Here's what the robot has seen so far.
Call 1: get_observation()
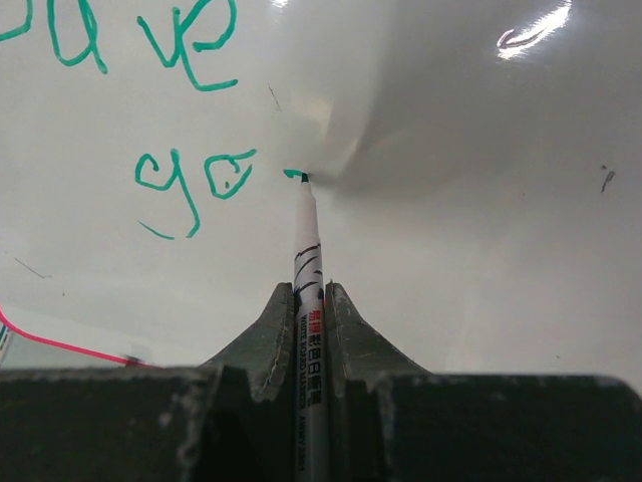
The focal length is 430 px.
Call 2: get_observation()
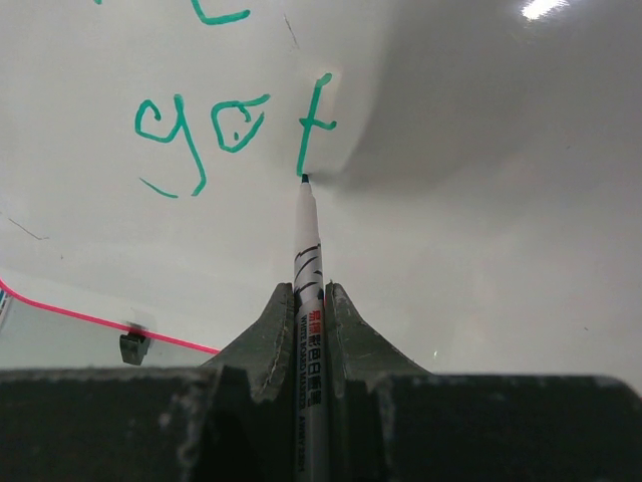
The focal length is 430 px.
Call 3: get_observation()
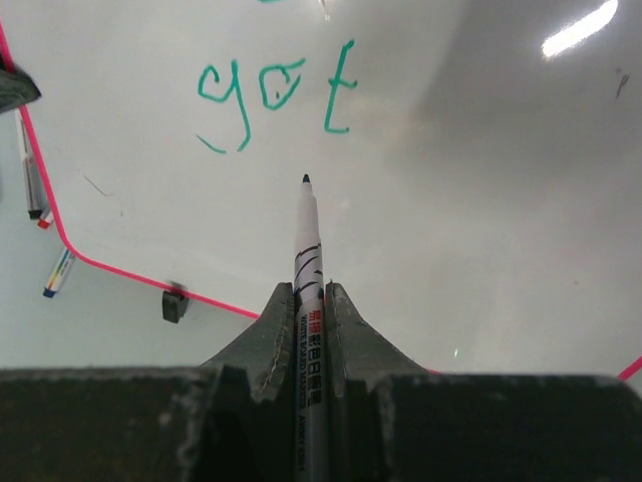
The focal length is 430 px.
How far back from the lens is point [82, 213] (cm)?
31.8
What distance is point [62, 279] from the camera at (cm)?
36.8
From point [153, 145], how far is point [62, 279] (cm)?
18.6
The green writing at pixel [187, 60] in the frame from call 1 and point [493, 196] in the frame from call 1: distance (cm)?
13.1
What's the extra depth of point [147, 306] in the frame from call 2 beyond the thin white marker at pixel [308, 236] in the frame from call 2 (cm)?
12.6
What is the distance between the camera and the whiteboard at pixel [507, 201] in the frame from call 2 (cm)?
17.6
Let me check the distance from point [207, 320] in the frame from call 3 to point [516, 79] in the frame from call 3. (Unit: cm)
28.7
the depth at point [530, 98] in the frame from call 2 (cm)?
14.6
